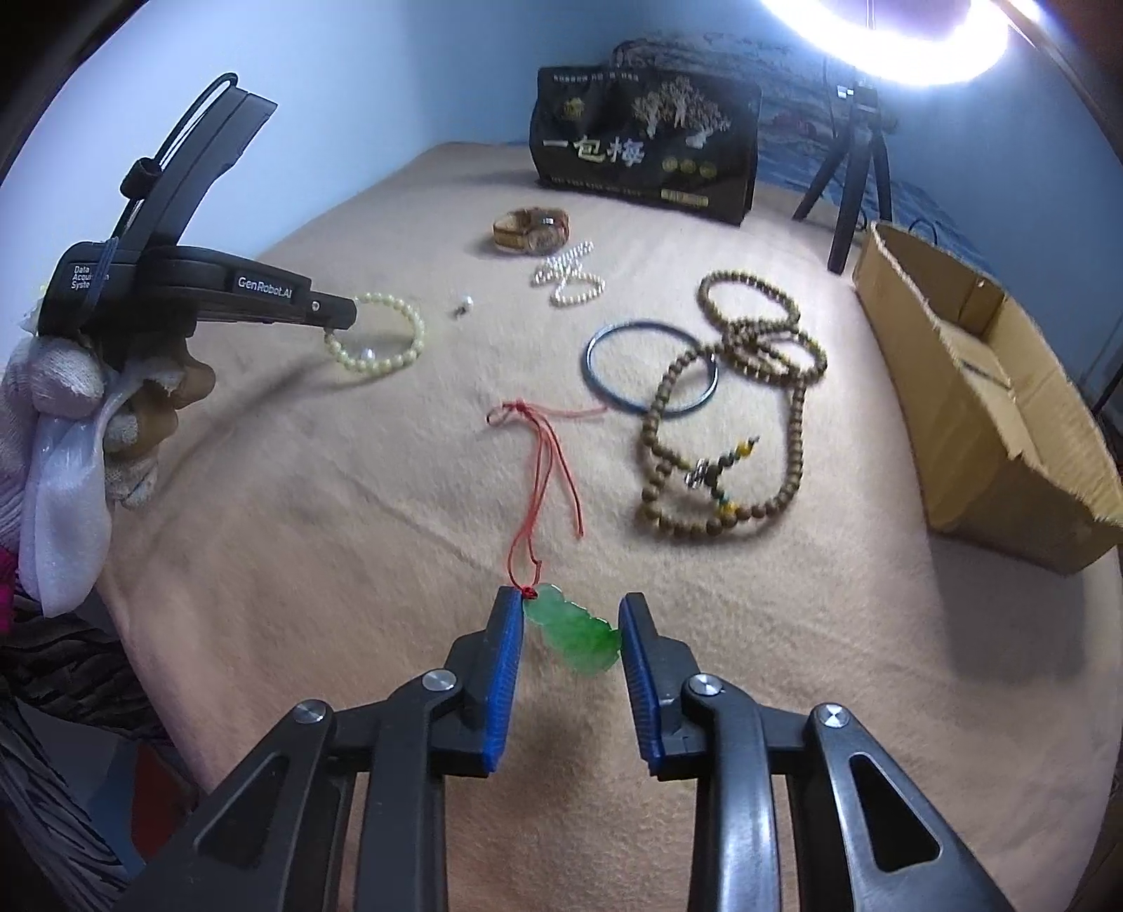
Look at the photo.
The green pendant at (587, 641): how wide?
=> 1.4 cm.
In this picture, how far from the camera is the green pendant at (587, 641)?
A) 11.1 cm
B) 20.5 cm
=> A) 11.1 cm
